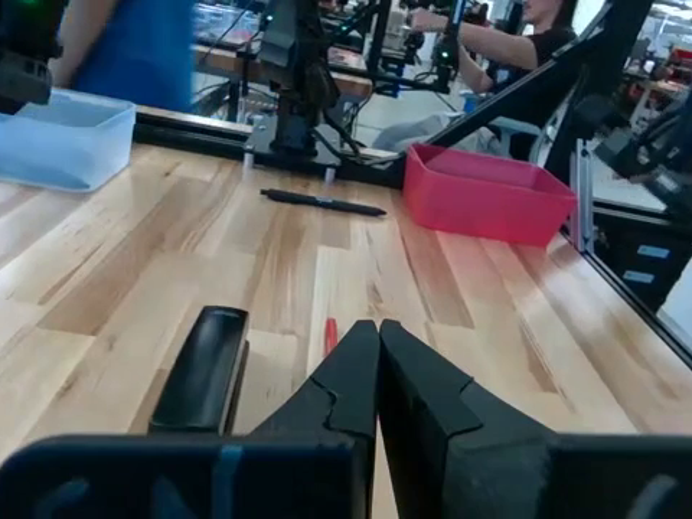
**Question:** How far from the camera would you say pixel (541, 404) is (centimetres)?
**Answer:** 32 centimetres

**Question:** quick q: pixel (578, 42) under 110 centimetres from the cam?
**Answer:** Yep

**Question:** Ranking pixel (62, 427) and pixel (323, 312) by distance from the camera, which comes out farther?
**Answer:** Pixel (323, 312)

**Question:** I'd like to know the distance between pixel (9, 322) and pixel (359, 368). (Unit: centimetres)
**Answer:** 30 centimetres

